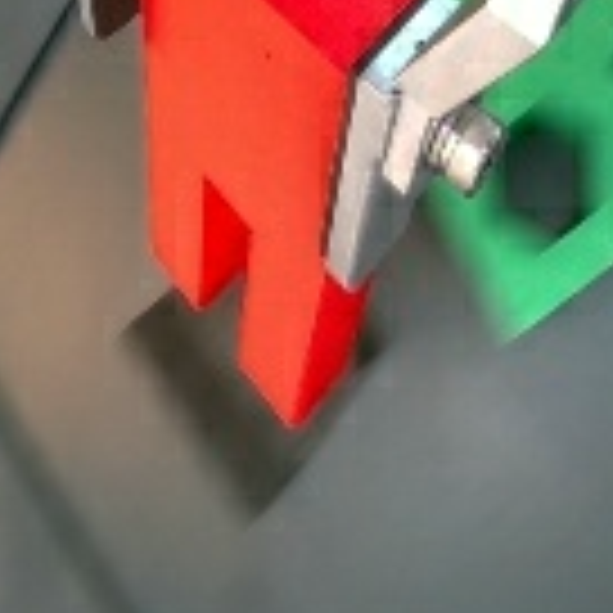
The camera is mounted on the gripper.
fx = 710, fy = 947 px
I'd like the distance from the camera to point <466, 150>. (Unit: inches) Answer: 4.6 inches
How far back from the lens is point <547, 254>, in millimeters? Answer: 357 millimeters
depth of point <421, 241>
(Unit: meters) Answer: 0.422 meters
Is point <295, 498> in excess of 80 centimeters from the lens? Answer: no
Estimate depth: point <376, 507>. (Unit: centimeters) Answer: 43.0 centimeters
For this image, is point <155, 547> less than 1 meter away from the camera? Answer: yes
